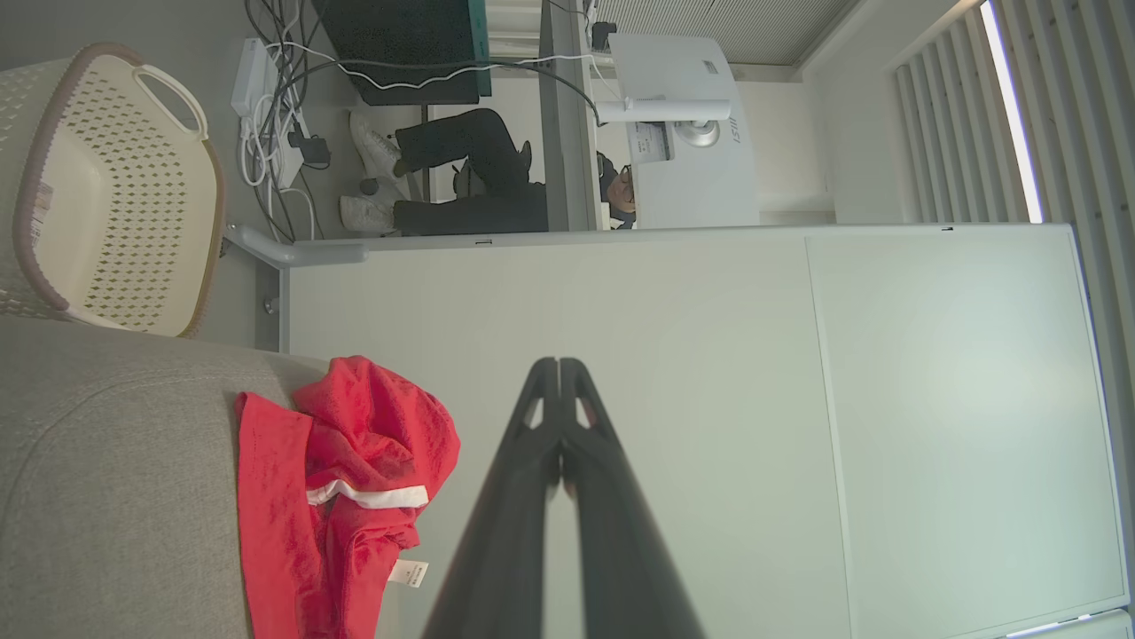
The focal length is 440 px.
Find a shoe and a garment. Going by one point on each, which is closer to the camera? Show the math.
Shoe: at (368, 216), depth ≈ 155.4 cm
Garment: at (364, 449), depth ≈ 38.0 cm
Compare the depths: 38.0 < 155.4
Answer: garment
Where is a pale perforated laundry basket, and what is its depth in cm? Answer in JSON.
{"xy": [112, 187], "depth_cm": 53.8}
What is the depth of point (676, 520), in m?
0.910
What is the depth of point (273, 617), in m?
0.272
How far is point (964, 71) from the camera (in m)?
1.903
